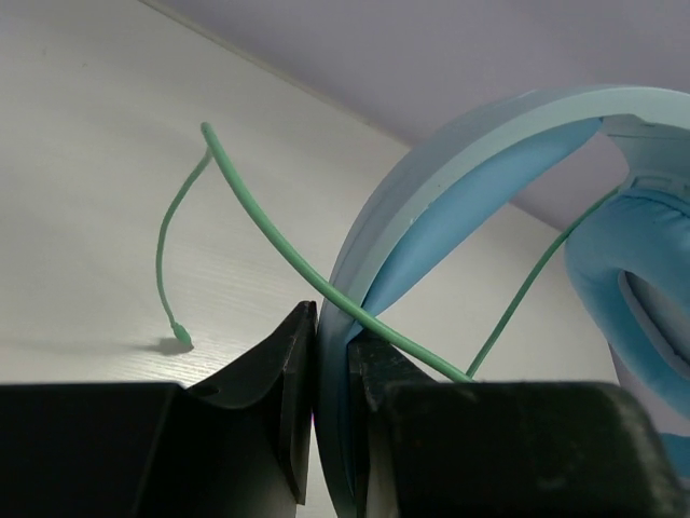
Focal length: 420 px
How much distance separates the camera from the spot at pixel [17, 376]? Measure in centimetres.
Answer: Approximately 27.3 cm
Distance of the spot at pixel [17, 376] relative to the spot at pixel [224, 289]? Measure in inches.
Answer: Approximately 6.2 in
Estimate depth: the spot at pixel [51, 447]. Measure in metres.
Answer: Approximately 0.030 m
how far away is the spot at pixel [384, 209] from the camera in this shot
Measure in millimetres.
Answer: Approximately 111 mm
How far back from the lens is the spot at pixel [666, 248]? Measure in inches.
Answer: Approximately 5.5 in
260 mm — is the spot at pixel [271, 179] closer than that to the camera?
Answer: No
